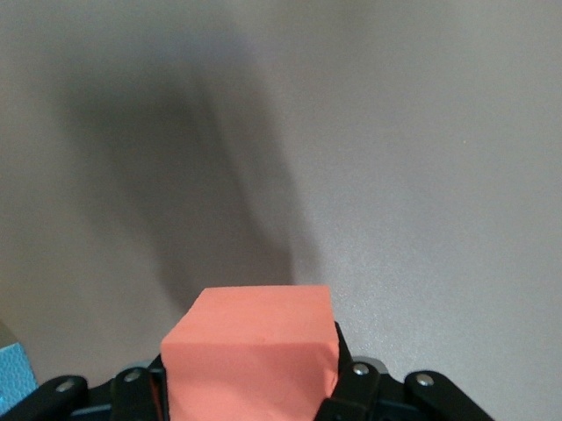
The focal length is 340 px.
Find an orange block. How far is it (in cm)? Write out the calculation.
Location: (250, 355)
Endpoints: (162, 353), (338, 353)
Apparent span = 338 - 162 = 176 px
Actual span ~ 5.9 cm
Depth = focal length * actual span / apparent span = 340 * 5.9 / 176 = 11.4 cm
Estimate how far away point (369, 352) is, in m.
0.217
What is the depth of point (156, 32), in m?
0.213
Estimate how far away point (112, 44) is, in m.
0.213
